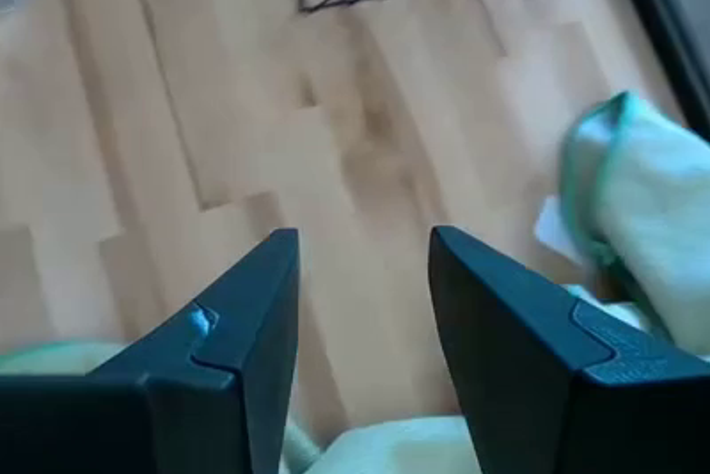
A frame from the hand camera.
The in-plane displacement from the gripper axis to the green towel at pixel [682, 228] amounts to 19.8 cm to the right and 9.8 cm down.
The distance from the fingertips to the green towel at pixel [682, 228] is 30.1 cm.
